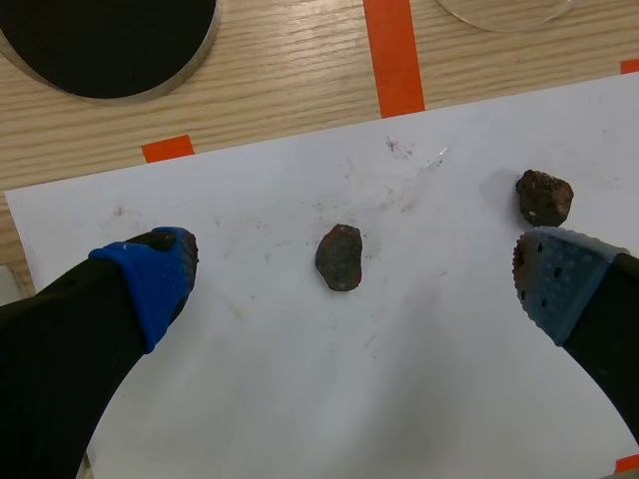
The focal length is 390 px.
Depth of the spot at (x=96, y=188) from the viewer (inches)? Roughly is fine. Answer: Roughly 6 in.
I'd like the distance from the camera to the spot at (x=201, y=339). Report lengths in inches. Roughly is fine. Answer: 7 in.
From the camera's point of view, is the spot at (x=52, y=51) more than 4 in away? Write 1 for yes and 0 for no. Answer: 1
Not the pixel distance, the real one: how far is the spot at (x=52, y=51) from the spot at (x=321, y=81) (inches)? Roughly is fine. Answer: They're about 4 in apart.
